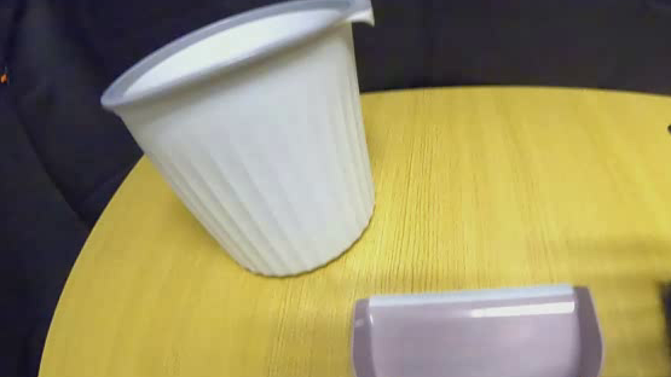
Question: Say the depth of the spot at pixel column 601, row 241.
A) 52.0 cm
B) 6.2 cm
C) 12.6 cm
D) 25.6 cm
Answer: D

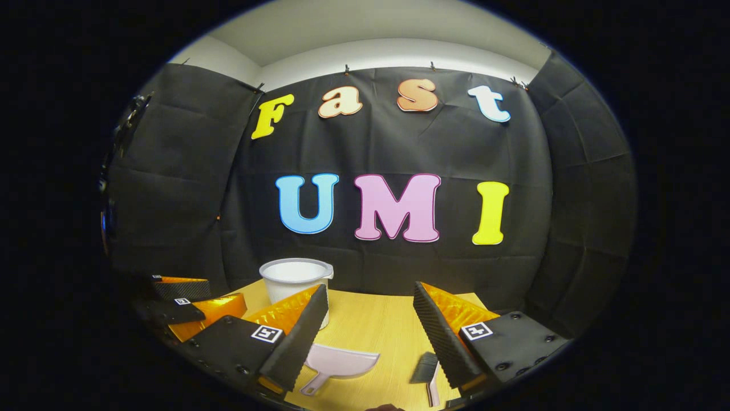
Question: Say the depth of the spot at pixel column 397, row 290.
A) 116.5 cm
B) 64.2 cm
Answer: B

